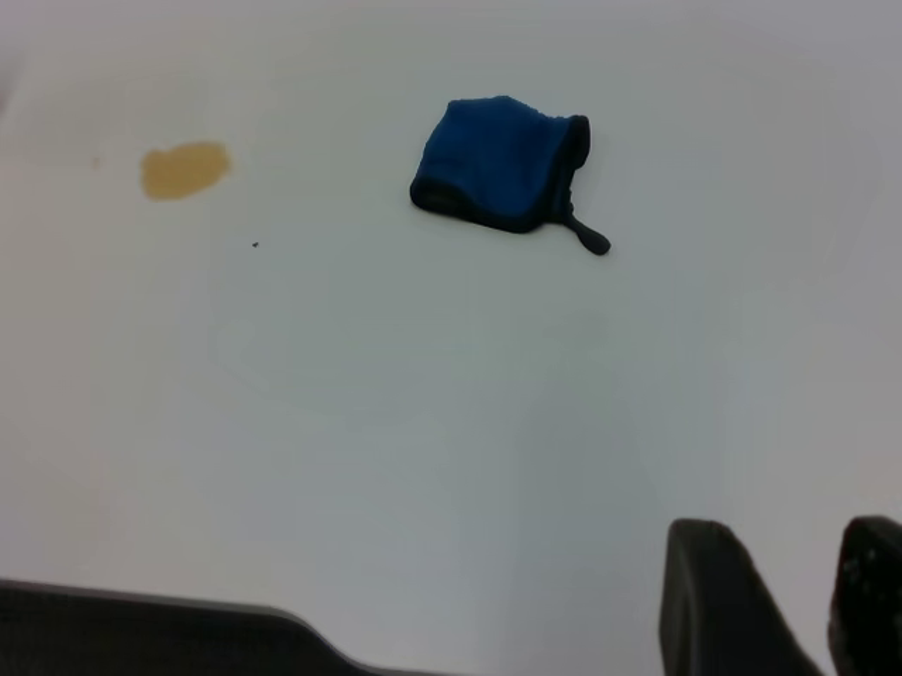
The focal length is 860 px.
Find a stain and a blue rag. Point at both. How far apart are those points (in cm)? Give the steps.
Stain: pixel (186, 169), depth ≈ 63.9 cm
Blue rag: pixel (499, 162), depth ≈ 62.5 cm
Offset in the image plane ≈ 23.1 cm
Depth offset = 63.9 - 62.5 = 1.4 cm
Distance = √(offset in the image plane² + depth offset²) = √(23.1² + 1.4²) = 23.1 cm
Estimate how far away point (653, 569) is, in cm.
47.1
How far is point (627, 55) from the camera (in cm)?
70.5
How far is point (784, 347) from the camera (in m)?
0.550
